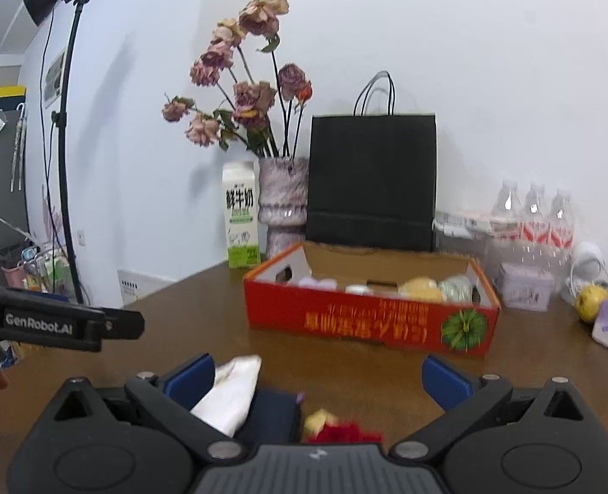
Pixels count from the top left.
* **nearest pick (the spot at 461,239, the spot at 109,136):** The spot at 461,239
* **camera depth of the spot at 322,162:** 62 cm
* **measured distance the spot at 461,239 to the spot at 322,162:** 30 cm
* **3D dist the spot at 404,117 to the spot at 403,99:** 13 cm
